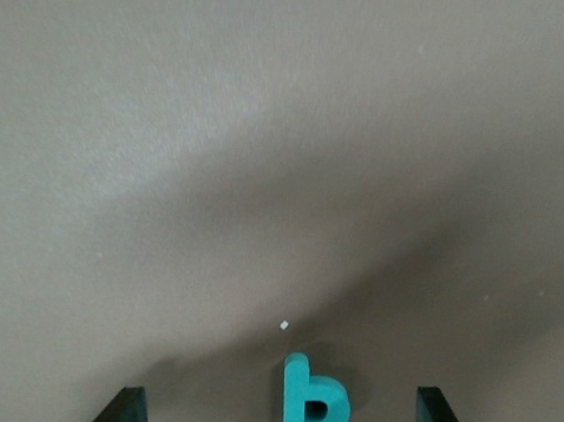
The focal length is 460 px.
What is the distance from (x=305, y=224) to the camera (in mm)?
170

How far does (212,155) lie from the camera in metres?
0.166

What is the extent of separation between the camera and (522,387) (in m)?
0.180

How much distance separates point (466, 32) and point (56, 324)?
18.5cm

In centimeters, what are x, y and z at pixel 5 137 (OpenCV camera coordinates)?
(-9.5, -2.5, 16.4)

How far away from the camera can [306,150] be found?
6.58 inches

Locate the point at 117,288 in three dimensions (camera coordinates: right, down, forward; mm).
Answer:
(-60, 28, 171)

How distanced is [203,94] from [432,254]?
103 mm

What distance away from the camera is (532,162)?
17.0 centimetres

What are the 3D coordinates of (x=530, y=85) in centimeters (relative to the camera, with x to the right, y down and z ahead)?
(9.3, -4.7, 16.7)

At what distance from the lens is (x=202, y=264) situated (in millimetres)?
171

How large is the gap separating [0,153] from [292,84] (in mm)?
104

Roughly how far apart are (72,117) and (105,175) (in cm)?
2.2

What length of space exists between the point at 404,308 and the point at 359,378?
0.110 feet

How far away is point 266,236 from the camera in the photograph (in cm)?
17.0

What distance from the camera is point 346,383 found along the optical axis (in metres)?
0.177

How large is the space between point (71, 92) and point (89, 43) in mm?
18

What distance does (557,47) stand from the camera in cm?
16.5
